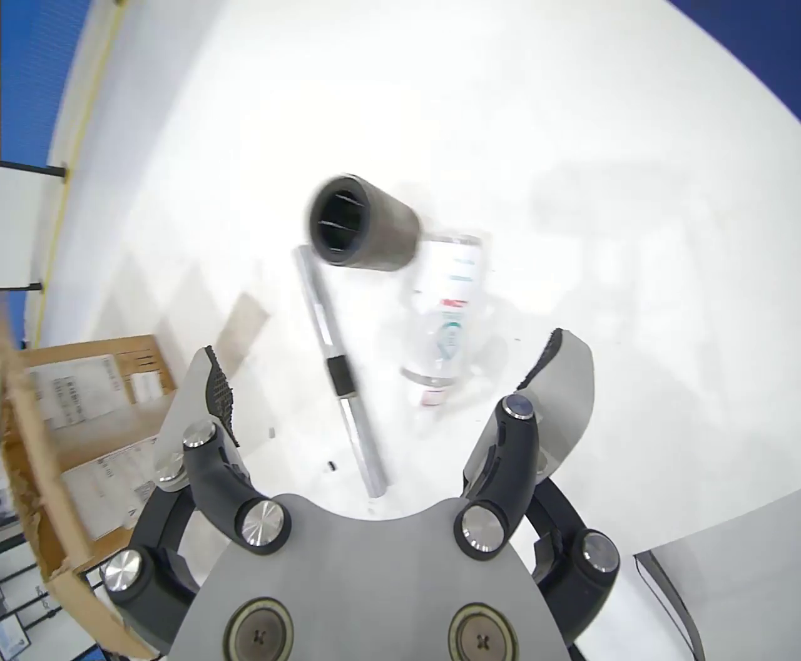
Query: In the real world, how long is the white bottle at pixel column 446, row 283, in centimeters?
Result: 11.0 centimetres
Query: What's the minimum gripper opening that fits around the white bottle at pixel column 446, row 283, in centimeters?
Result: 3.7 centimetres
